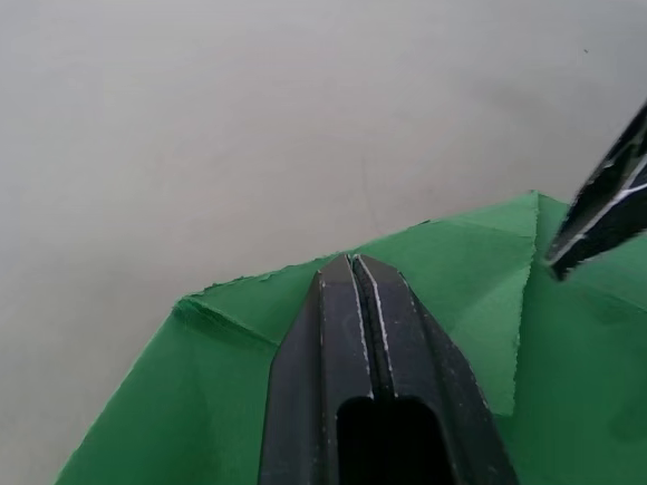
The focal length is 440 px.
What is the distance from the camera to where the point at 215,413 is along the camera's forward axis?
3.19 inches

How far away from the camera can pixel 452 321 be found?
9.6 centimetres

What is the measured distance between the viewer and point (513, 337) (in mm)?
93

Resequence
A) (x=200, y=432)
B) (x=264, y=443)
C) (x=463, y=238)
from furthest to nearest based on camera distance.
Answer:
(x=463, y=238) > (x=200, y=432) > (x=264, y=443)

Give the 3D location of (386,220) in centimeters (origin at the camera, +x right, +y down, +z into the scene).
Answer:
(1.7, -0.6, 12.1)

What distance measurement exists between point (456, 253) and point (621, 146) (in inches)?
1.71

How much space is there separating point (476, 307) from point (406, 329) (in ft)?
0.127

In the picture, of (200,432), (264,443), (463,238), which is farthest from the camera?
(463,238)

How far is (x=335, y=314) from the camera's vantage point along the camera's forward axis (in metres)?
0.067

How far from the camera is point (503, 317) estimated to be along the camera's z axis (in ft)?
0.314

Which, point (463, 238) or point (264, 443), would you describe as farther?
point (463, 238)

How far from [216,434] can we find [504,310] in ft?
0.213

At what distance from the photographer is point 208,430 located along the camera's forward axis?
0.080 metres

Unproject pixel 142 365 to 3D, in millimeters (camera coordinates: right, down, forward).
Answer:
(-37, 25, 88)

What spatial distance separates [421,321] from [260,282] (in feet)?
0.142

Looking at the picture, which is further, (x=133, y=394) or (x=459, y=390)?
(x=133, y=394)

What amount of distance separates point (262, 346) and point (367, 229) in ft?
0.159

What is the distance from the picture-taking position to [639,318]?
9.7 cm

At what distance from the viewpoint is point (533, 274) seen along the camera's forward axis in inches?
4.04

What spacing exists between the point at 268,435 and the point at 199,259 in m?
0.064

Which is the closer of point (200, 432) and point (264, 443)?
point (264, 443)

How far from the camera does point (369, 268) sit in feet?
0.261

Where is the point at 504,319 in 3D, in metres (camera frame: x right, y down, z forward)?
(0.039, 0.017, 0.095)
